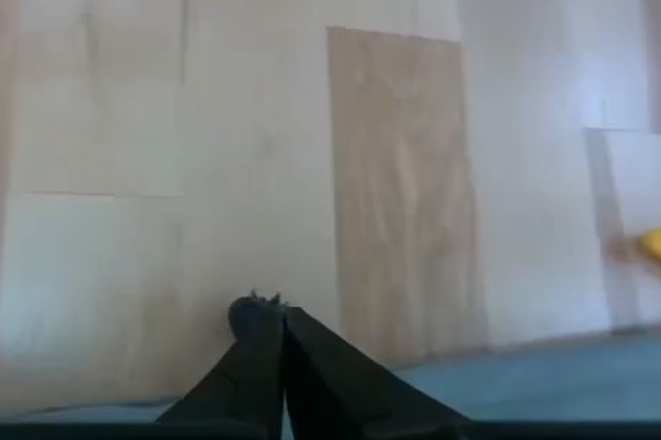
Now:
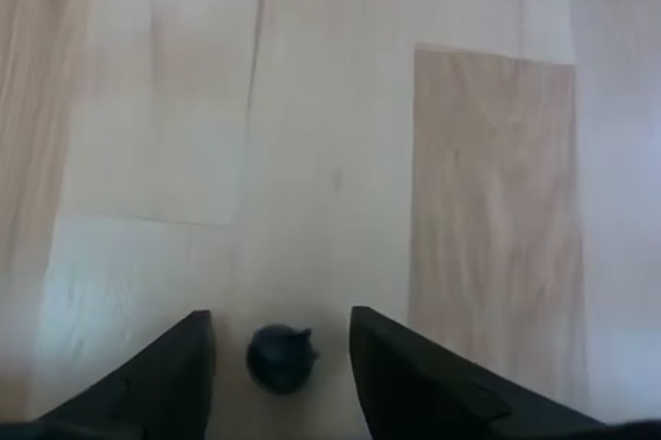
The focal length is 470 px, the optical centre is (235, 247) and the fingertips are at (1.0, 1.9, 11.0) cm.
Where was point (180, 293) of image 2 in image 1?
[134, 265]
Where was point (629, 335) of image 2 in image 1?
[515, 269]
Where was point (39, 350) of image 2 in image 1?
[2, 333]
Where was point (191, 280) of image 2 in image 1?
[144, 251]
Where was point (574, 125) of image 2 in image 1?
[463, 93]
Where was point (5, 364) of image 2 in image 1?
out of view
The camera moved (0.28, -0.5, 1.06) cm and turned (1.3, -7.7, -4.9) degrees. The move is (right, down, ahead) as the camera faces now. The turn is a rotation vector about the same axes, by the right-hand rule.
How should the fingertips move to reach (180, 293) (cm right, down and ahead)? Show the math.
Match in image 1: (134, 265)
Lens distortion: small
Corrected for the turn = (134, 265) rotated by (-1.3, 7.7, 4.9) degrees = (197, 269)
Disparity in y = 269 - 293 = -24 px
Pixels from centre = 269 - 247 = 22 px
Depth = (focal length * move down - pixels from centre * move ahead) / disparity = (470 * (-0.5) - 22 * 1.06) / (-24) = (-235 - 23.32) / (-24) = -258.32 / (-24) = 10.8 cm
Right of the camera = (x - centre x) * depth / focal length = (180 - 235) * 10.8 / 470 = -1.3 cm
Down from the camera = (y - centre y) * depth / focal length = (293 - 247) * 10.8 / 470 = 1.1 cm
From the fingertips = (right, down, depth) - fingertips = (-1.3, 1.1, 10.8) - (1.0, 1.9, 11.0) = (-2.3, -0.8, -0.2) cm
Would the fingertips close on that exact spot? maybe
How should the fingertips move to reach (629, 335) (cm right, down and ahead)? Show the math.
Match in image 1: (515, 269)
Lens distortion: small
Corrected for the turn = (515, 269) rotated by (-1.3, 7.7, 4.9) degrees = (605, 311)
Disparity in x = 605 - 629 = -24 px
Pixels from centre = 605 - 235 = 370 px
Depth = (focal length * move right - pixels from centre * move ahead) / disparity = (470 * 0.28 - 370 * 1.06) / (-24) = (131.6 - 392.2) / (-24) = -260.6 / (-24) = 10.9 cm
Right of the camera = (x - centre x) * depth / focal length = (629 - 235) * 10.9 / 470 = 9.1 cm
Down from the camera = (y - centre y) * depth / focal length = (335 - 247) * 10.9 / 470 = 2.0 cm
From the fingertips = (right, down, depth) - fingertips = (9.1, 2.0, 10.9) - (1.0, 1.9, 11.0) = (8.1, 0.1, -0.1) cm
Would the fingertips close on that exact spot? no
